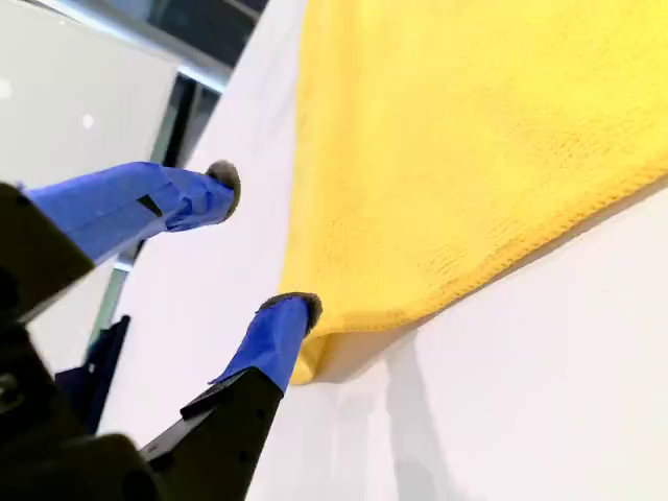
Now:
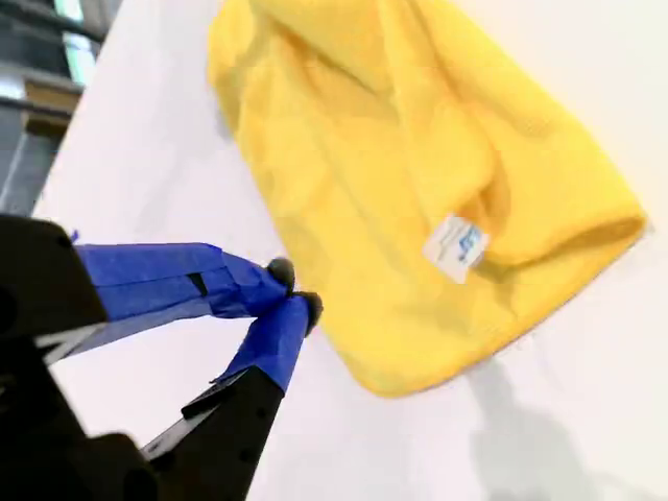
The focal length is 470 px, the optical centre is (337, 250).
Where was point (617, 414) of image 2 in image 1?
[535, 410]
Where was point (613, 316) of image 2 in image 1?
[566, 265]
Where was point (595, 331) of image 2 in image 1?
[538, 285]
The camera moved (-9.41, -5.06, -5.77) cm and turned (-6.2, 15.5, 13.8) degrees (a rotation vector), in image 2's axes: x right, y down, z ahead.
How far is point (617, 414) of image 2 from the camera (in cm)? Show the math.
Same point in image 1: (535, 410)
Lens distortion: small
With the camera's turn undone = (535, 410) rotated by (6.2, -15.5, -13.8) degrees = (418, 313)
Shift in x = 418 - 617 = -199 px
Pixels from centre = 418 - 337 = 81 px
Depth = (focal length · move right - pixels from centre · move ahead) / shift = (470 · (-9.41) - 81 · (-5.77)) / (-199) = (-4422.7 - (-467.37)) / (-199) = -3955.33 / (-199) = 19.9 cm
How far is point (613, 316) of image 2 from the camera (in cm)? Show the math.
Same point in image 1: (566, 265)
Lens distortion: small
With the camera's turn undone = (566, 265) rotated by (6.2, -15.5, -13.8) degrees = (417, 179)
Shift in x = 417 - 613 = -196 px
Pixels from centre = 417 - 337 = 80 px
Depth = (focal length · move right - pixels from centre · move ahead) / shift = (470 · (-9.41) - 80 · (-5.77)) / (-196) = (-4422.7 - (-461.6)) / (-196) = -3961.1 / (-196) = 20.2 cm
